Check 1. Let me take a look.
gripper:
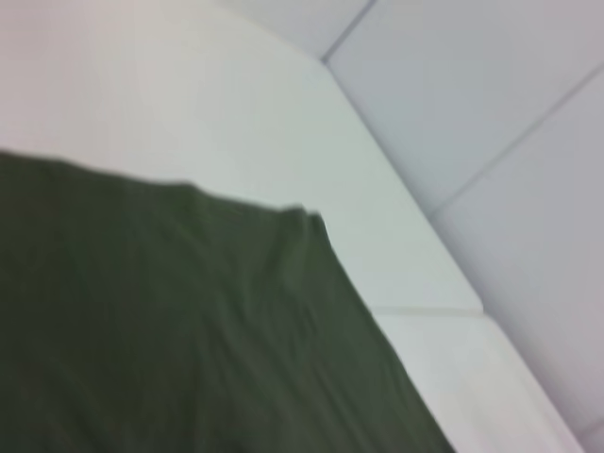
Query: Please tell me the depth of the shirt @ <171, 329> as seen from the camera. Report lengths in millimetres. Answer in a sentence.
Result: From where the picture was taken, the shirt @ <171, 329> is about 413 millimetres away.
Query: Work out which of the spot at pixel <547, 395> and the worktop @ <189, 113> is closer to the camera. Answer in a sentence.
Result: Of the spot at pixel <547, 395> and the worktop @ <189, 113>, the lower depth value goes to the worktop @ <189, 113>.
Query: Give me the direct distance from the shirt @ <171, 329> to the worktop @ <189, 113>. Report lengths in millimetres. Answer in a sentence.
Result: The worktop @ <189, 113> lies at a distance from the shirt @ <171, 329> of about 310 millimetres.
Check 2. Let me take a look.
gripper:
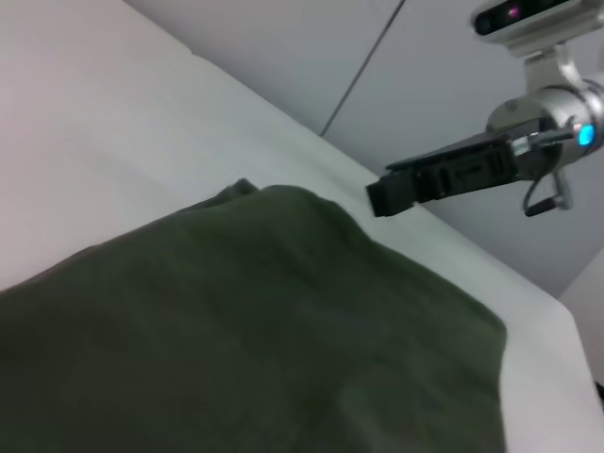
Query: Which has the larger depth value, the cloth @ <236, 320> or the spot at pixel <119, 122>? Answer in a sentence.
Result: Between the cloth @ <236, 320> and the spot at pixel <119, 122>, the object deeper in the scene is the spot at pixel <119, 122>.
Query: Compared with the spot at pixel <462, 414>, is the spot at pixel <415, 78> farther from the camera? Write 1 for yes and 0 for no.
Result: 1
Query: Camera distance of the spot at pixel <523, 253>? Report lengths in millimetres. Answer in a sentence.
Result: The spot at pixel <523, 253> has a depth from the camera of 761 millimetres.
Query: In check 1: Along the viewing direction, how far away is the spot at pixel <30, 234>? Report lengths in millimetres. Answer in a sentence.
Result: The image puts the spot at pixel <30, 234> at a depth of 386 millimetres.
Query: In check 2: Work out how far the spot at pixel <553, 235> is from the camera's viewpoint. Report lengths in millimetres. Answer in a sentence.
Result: The spot at pixel <553, 235> lies at roughly 746 millimetres from the camera.
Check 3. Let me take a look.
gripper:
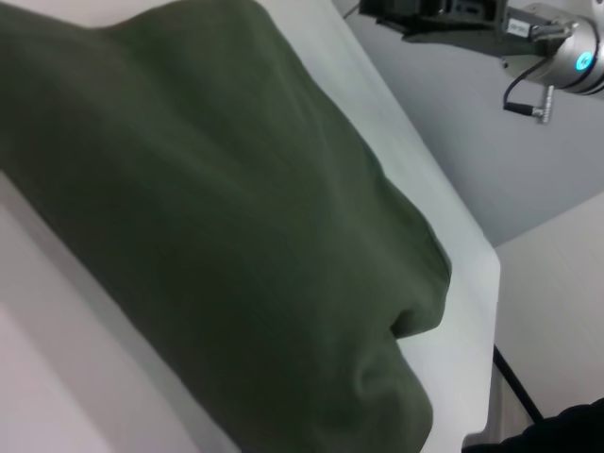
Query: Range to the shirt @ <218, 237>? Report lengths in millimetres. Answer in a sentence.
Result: The estimated depth of the shirt @ <218, 237> from the camera is 197 millimetres.
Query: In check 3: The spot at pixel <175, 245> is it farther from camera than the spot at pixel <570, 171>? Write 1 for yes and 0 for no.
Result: 0
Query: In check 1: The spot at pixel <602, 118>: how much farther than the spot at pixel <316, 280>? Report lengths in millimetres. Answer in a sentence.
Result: The spot at pixel <602, 118> sits deeper in the scene than the spot at pixel <316, 280>, by 250 millimetres.
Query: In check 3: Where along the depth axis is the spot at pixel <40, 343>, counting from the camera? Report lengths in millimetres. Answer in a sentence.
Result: In camera coordinates, the spot at pixel <40, 343> has a depth of 174 millimetres.
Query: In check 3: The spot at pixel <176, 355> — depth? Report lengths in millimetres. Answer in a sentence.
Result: The spot at pixel <176, 355> appears at a camera distance of 204 millimetres.
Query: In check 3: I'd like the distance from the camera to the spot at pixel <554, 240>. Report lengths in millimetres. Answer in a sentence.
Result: From the lens, the spot at pixel <554, 240> is about 2445 millimetres away.
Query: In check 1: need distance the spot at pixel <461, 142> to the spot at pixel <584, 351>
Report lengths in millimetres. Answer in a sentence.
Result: The spot at pixel <584, 351> lies at a distance from the spot at pixel <461, 142> of about 377 millimetres.
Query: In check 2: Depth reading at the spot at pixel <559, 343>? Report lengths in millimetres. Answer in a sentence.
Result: Looking through the camera, the spot at pixel <559, 343> is about 577 millimetres away.
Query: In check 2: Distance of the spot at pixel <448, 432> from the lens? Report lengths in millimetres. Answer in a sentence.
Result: The spot at pixel <448, 432> has a depth from the camera of 317 millimetres.
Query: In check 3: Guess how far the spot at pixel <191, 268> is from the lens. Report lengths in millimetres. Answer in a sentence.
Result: Looking through the camera, the spot at pixel <191, 268> is about 195 millimetres away.
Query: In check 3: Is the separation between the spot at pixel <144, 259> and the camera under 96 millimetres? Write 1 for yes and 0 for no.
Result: 0
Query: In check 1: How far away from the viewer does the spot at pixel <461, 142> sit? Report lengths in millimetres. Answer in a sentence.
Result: From where the picture was taken, the spot at pixel <461, 142> is about 975 millimetres away.
